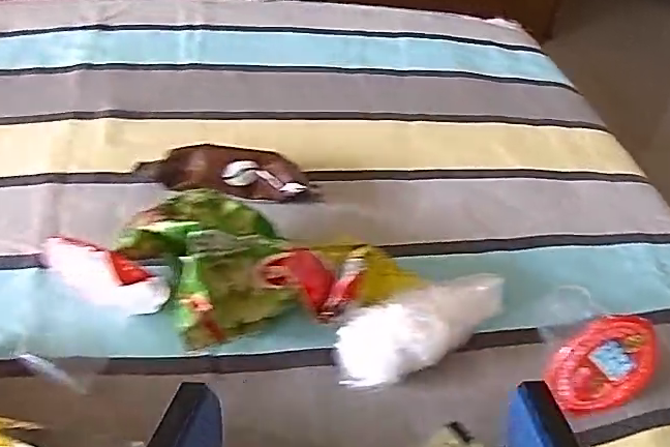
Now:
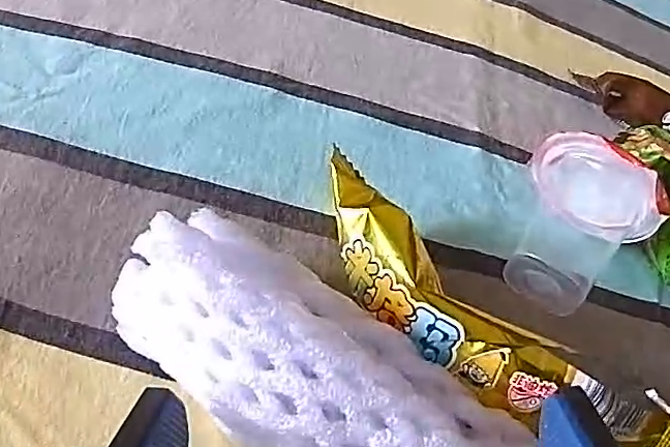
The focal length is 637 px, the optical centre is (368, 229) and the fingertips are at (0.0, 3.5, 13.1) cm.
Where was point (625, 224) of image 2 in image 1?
[135, 298]
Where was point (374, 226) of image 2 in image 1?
out of view
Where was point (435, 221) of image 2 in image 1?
out of view
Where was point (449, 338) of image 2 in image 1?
out of view
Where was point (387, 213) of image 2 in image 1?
out of view
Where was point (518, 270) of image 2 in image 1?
[45, 365]
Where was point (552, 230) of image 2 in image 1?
[95, 320]
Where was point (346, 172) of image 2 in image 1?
out of view
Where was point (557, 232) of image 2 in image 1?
[100, 321]
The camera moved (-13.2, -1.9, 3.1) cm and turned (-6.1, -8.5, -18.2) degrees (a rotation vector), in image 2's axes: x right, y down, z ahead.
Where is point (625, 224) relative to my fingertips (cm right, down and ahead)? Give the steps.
Same point in image 1: (135, 298)
Lens distortion: too large to triangulate
Depth by eye ≈ 17.9 cm
Right of the camera ≈ 7.7 cm
Down from the camera ≈ -0.2 cm
From the fingertips = (right, down, depth) - fingertips = (7.7, -0.2, 17.9) - (0.0, 3.5, 13.1) = (7.7, -3.7, 4.8) cm
If I closed now, would that point be between the fingertips? no
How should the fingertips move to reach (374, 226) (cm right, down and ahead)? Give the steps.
Same point in image 1: out of view, so can't triangulate
Depth by eye ≈ 15.2 cm
Right of the camera = (x - centre x) × depth / focal length = (374 - 368) × 15.2 / 637 = 0.1 cm
Down from the camera = (y - centre y) × depth / focal length = (226 - 229) × 15.2 / 637 = -0.1 cm
From the fingertips = (right, down, depth) - fingertips = (0.1, -0.1, 15.2) - (0.0, 3.5, 13.1) = (0.1, -3.6, 2.1) cm
If I closed now, would that point be between the fingertips? no
